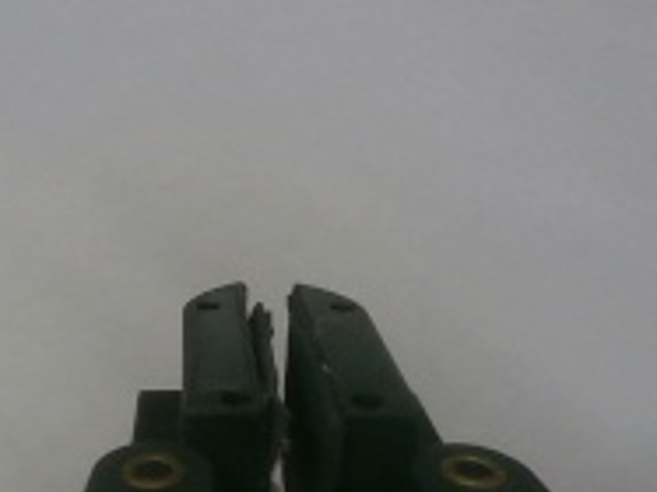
1. Depth of the surface at [339, 149] from the viewer, in cm?
22.1 cm
2. Which one is less deep in the scene, the surface at [395, 268] or the surface at [339, 12]?
the surface at [395, 268]
3. Give me the range from the camera to the surface at [454, 12]. Give it in cm.
25.9 cm
4. Find the depth of the surface at [655, 370]. Give it in cm.
18.8 cm
